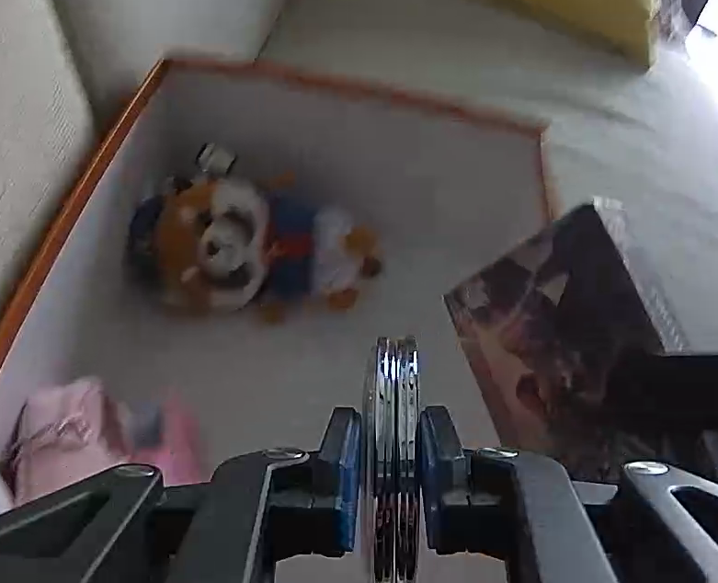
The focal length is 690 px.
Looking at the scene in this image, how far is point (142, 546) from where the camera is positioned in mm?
85

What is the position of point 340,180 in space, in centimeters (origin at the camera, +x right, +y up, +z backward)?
(-1.1, 6.4, -39.7)

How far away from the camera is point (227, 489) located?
0.092 metres

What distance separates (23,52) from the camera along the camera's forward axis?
23.6 cm

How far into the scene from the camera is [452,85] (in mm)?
590

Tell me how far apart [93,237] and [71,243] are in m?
0.026

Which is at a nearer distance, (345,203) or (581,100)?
(345,203)

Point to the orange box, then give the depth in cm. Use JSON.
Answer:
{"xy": [40, 254], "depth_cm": 24.2}

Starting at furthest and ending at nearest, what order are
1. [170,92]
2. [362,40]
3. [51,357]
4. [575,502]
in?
1. [362,40]
2. [170,92]
3. [51,357]
4. [575,502]

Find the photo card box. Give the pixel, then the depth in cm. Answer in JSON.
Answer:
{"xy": [555, 328], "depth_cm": 18.4}

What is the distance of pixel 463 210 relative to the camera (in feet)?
1.321

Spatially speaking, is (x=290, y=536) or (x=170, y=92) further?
(x=170, y=92)

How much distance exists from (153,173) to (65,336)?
0.114 m

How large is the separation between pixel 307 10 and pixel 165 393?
0.428 metres

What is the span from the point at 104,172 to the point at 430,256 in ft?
0.692

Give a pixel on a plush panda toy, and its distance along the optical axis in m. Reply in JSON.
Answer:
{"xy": [242, 254], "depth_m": 0.353}

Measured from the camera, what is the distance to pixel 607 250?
17.5cm

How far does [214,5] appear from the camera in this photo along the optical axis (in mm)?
427

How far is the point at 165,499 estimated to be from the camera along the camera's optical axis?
0.094 meters

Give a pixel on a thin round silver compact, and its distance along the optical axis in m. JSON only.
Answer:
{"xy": [394, 456], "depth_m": 0.125}

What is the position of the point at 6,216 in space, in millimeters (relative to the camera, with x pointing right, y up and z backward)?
(-132, 27, -233)
